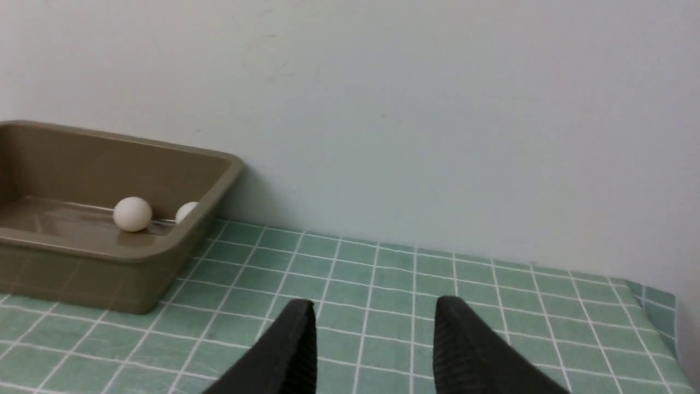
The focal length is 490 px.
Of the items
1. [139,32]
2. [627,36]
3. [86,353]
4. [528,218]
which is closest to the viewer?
[86,353]

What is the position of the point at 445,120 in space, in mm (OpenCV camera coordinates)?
(90, -90, 526)

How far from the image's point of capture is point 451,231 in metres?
0.585

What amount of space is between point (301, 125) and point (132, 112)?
0.190 metres

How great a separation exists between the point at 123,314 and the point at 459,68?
40.4cm

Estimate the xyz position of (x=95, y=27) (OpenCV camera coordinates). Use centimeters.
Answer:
(-27.2, -18.4, 51.3)

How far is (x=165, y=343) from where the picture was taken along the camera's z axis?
43.8 centimetres

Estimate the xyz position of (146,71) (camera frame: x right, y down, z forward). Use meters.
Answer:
(-0.231, -0.144, 0.537)

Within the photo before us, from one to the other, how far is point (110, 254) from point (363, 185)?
0.275 m

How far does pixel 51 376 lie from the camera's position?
0.403 m

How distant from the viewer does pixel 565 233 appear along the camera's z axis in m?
0.568

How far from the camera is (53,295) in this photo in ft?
1.474

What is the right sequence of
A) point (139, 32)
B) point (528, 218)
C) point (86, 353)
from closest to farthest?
point (86, 353) < point (139, 32) < point (528, 218)

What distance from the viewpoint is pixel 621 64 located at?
0.481 meters

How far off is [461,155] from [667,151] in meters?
0.209

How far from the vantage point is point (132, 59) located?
0.530 meters

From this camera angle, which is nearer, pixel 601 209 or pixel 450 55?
pixel 450 55

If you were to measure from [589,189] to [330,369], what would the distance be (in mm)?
340

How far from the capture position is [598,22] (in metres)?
0.465

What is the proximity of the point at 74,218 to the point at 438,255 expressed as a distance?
0.421 meters

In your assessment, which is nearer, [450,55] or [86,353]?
[86,353]

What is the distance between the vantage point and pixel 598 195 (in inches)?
21.38

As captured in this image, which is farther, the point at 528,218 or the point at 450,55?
the point at 528,218
